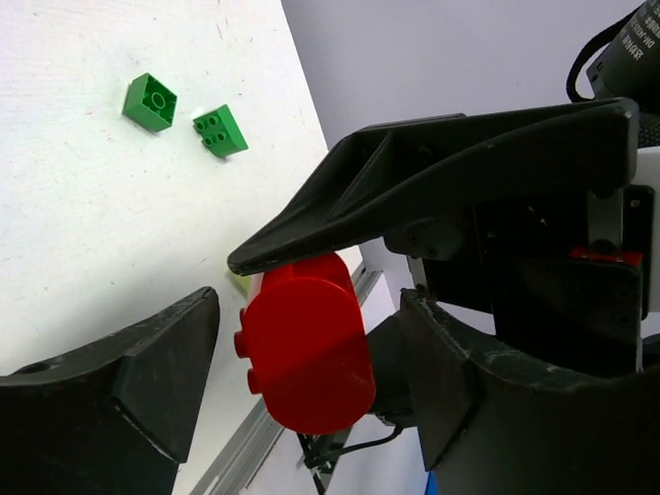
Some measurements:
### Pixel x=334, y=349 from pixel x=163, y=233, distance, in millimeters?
Estimated: 256 millimeters.

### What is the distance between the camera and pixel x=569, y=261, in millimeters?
It's about 137 millimeters away.

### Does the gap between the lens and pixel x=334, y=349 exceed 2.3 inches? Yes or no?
yes

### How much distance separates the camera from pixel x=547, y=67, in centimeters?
Approximately 55.6 centimeters.

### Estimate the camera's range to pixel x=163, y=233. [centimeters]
Close to 34.0 centimeters.

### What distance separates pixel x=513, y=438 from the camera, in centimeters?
Looks like 5.9 centimeters.

